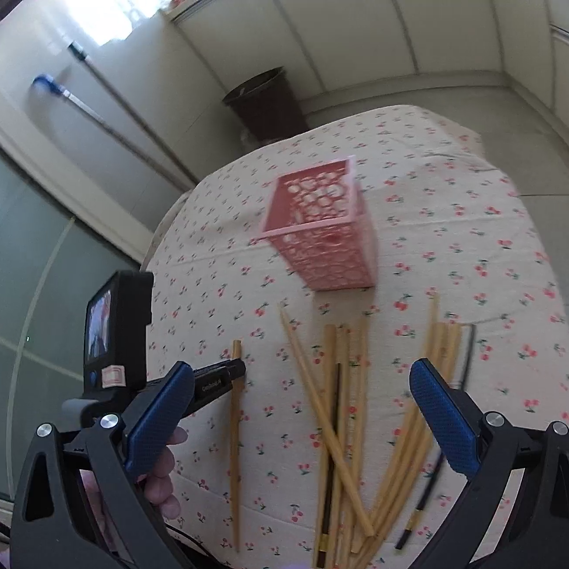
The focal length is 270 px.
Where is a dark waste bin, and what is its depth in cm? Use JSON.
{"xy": [264, 101], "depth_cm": 75.0}
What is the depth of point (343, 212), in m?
0.262
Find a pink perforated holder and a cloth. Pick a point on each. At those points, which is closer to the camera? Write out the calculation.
Pink perforated holder: at (324, 236), depth ≈ 19.7 cm
Cloth: at (454, 226), depth ≈ 24.8 cm
Depths: 19.7 < 24.8
Closer: pink perforated holder
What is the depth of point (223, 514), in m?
0.200
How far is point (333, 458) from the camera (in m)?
0.196
